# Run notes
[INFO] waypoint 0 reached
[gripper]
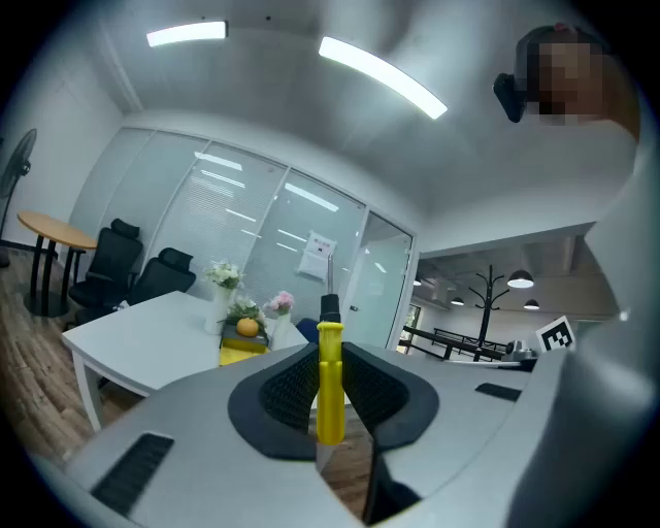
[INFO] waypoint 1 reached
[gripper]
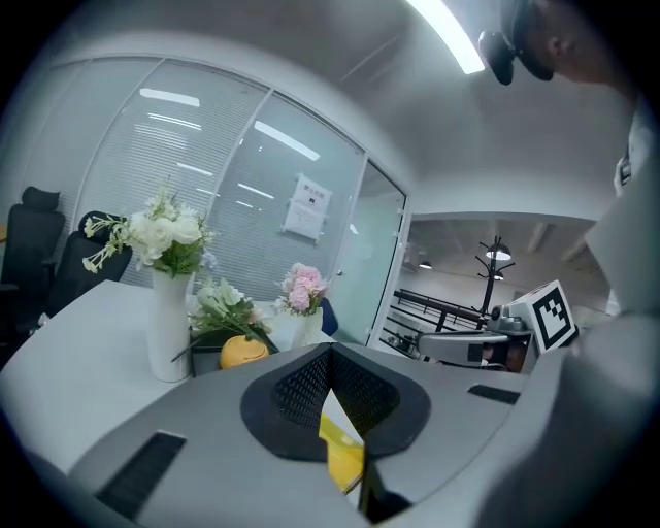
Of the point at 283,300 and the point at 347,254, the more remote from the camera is the point at 347,254.
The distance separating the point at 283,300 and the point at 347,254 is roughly 1.45 m.
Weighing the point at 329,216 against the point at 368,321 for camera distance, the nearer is the point at 329,216.
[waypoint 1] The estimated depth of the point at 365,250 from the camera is 1.86 m.
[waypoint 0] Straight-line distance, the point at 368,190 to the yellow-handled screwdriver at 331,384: 2.36 m.
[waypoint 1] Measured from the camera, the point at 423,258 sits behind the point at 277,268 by 3.31 m.
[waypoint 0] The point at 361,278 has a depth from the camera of 2.05 m.
